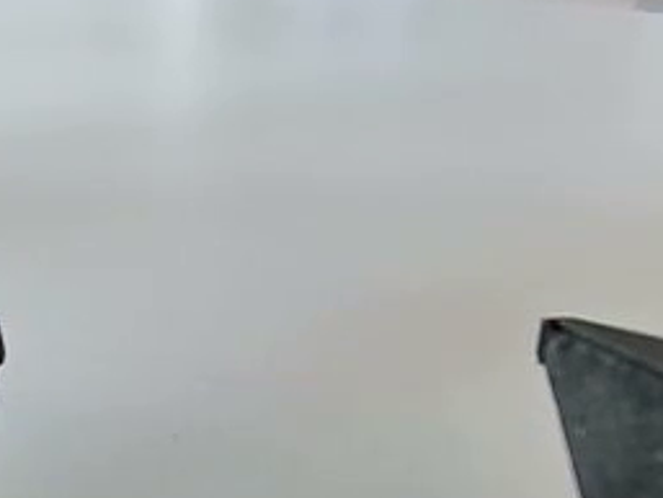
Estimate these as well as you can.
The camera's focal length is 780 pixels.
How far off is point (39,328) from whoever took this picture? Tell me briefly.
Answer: Looking through the camera, point (39,328) is about 0.15 metres away.
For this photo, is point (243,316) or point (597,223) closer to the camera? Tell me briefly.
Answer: For point (243,316) versus point (597,223), closer to the camera is point (243,316).
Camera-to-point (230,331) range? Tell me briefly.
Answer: The estimated depth of point (230,331) from the camera is 0.16 metres.
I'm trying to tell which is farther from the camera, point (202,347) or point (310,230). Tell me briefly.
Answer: Between point (202,347) and point (310,230), the more distant from the lens is point (310,230).
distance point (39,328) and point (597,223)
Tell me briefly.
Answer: From point (39,328) to point (597,223) it is 0.15 metres.
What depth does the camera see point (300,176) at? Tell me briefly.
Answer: Along the camera's viewing axis, point (300,176) is 0.23 metres out.
